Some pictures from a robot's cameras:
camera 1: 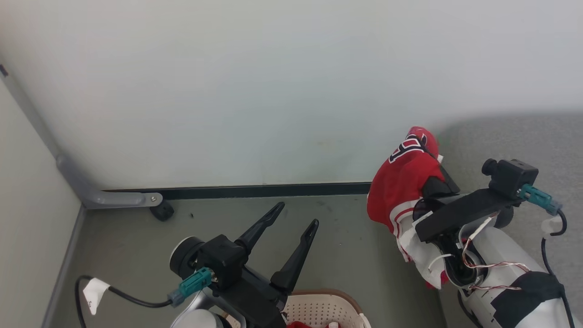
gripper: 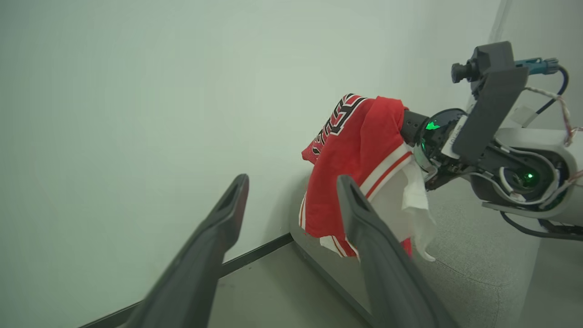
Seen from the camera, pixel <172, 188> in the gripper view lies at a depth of 18.9 in.
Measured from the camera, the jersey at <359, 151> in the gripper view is 9.2 in away.
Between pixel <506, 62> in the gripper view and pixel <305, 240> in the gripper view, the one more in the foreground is pixel <506, 62> in the gripper view.
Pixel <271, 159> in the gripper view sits 24.2 in from the camera.
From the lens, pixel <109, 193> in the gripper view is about 16.1 in away.
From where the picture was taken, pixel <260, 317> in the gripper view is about 22.0 in away.
